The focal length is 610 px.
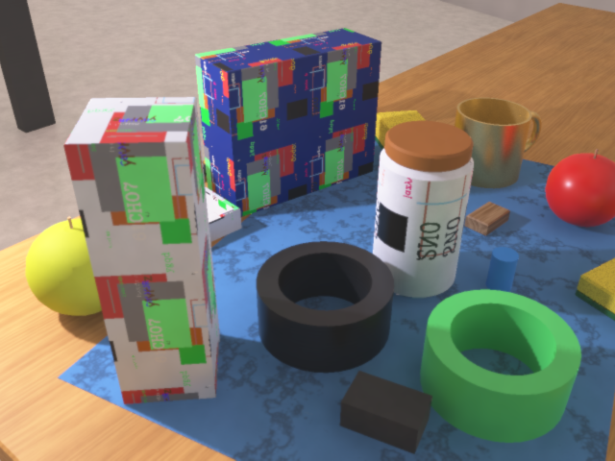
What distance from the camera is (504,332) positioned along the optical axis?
48.2 centimetres

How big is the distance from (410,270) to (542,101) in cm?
57.9

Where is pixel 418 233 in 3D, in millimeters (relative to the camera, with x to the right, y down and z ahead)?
(92, 3, 506)

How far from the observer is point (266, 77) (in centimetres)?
60.3

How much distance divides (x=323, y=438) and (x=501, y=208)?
1.139 feet

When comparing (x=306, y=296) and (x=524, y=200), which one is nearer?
(x=306, y=296)

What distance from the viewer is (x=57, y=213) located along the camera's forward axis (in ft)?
6.27

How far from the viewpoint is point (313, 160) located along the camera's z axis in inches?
27.15

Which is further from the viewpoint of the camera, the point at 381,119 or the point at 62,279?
the point at 381,119

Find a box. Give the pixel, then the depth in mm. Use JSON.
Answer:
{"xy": [149, 243], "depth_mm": 377}

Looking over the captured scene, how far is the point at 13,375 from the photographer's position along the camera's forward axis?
18.76 inches

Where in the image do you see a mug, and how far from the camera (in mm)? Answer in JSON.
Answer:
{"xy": [497, 140], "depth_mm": 689}

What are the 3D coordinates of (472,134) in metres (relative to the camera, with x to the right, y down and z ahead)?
(0.190, -0.110, 0.699)

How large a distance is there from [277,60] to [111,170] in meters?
0.30

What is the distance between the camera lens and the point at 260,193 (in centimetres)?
66.6

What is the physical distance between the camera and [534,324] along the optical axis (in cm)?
45.9

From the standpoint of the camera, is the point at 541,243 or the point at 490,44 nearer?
the point at 541,243

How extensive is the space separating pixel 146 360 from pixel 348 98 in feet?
1.24

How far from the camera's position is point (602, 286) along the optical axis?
0.53 meters
